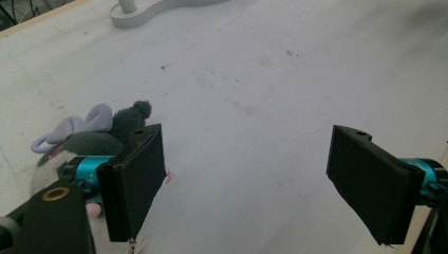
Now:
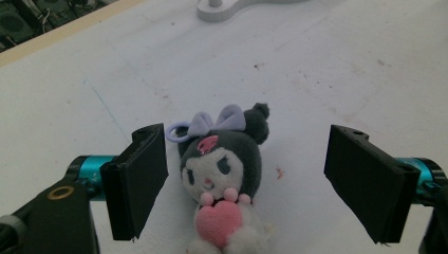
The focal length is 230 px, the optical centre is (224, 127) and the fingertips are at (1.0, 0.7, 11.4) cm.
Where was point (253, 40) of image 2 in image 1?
[164, 42]
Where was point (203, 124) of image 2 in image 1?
[67, 129]
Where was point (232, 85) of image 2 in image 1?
[135, 88]
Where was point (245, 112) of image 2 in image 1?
[119, 111]
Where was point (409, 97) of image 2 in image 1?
[314, 84]
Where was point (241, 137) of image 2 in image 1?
[96, 137]
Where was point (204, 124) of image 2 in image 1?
[69, 129]
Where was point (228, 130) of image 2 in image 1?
[88, 132]
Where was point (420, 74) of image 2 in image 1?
[325, 61]
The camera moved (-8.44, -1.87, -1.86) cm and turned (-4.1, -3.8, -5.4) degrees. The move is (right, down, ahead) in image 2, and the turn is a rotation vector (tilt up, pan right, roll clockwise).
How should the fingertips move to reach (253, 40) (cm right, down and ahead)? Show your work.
Same point in image 1: (164, 42)
Lens distortion: small
Corrected for the turn = (164, 42) rotated by (4.1, 3.8, 5.4) degrees = (188, 19)
Shift in x = 188 - 253 = -65 px
Pixels from centre = 188 - 224 = -36 px
Depth = (focal length * move right - pixels from centre * move ahead) / shift = (230 * (-8.44) - (-36) * (-1.86)) / (-65) = (-1941.2 - 66.96) / (-65) = -2008.16 / (-65) = 30.9 cm
Right of the camera = (x - centre x) * depth / focal length = (253 - 224) * 30.9 / 230 = 3.9 cm
Down from the camera = (y - centre y) * depth / focal length = (40 - 127) * 30.9 / 230 = -11.7 cm
Offset = (right, down, depth) - fingertips = (3.9, -11.7, 30.9) - (1.0, 0.7, 11.4) = (2.9, -12.4, 19.5) cm
Would closing now pinch that exact spot? no
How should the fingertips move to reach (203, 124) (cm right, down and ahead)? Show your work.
Same point in image 1: (67, 129)
Lens distortion: small
Corrected for the turn = (67, 129) rotated by (4.1, 3.8, 5.4) degrees = (89, 99)
Shift in x = 89 - 203 = -114 px
Pixels from centre = 89 - 224 = -135 px
Depth = (focal length * move right - pixels from centre * move ahead) / shift = (230 * (-8.44) - (-135) * (-1.86)) / (-114) = (-1941.2 - 251.1) / (-114) = -2192.3 / (-114) = 19.2 cm
Right of the camera = (x - centre x) * depth / focal length = (203 - 224) * 19.2 / 230 = -1.8 cm
Down from the camera = (y - centre y) * depth / focal length = (124 - 127) * 19.2 / 230 = -0.3 cm
Offset = (right, down, depth) - fingertips = (-1.8, -0.3, 19.2) - (1.0, 0.7, 11.4) = (-2.8, -1.0, 7.8) cm
Would closing now pinch that exact spot? no
